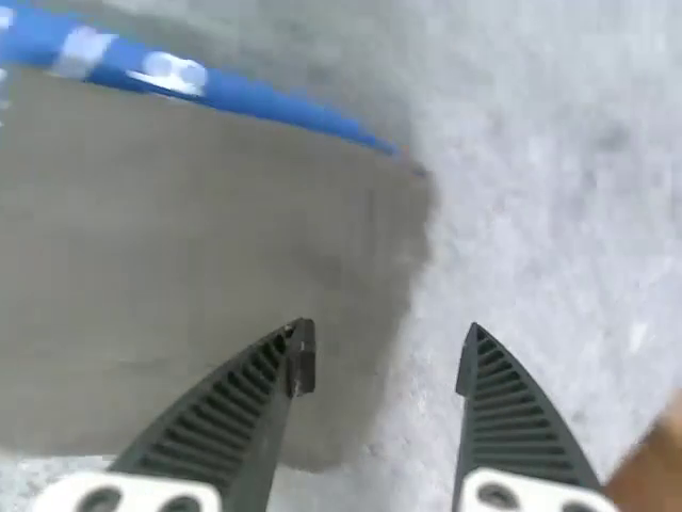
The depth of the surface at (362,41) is 8.0 in.
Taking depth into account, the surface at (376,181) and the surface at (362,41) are 2.4 in apart.
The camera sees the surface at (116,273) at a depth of 7.6 in.
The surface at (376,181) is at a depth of 7.8 in.
